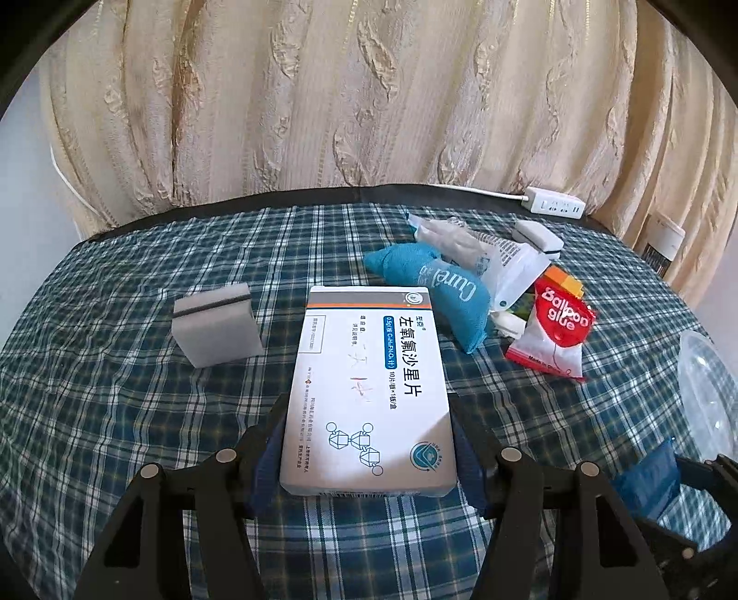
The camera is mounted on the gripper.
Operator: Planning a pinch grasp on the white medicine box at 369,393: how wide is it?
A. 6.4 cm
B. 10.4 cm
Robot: A. 6.4 cm
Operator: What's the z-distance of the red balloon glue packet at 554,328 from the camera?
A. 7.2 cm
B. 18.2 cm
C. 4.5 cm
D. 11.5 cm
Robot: B. 18.2 cm
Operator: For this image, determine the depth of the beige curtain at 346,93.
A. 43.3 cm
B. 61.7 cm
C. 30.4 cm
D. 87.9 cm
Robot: C. 30.4 cm
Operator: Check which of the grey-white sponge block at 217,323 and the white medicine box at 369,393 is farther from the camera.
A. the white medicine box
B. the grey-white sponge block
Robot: B. the grey-white sponge block
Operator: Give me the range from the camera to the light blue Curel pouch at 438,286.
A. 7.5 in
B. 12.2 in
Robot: A. 7.5 in
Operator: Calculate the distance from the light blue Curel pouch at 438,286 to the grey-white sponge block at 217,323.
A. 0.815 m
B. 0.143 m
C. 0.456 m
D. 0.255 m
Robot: B. 0.143 m
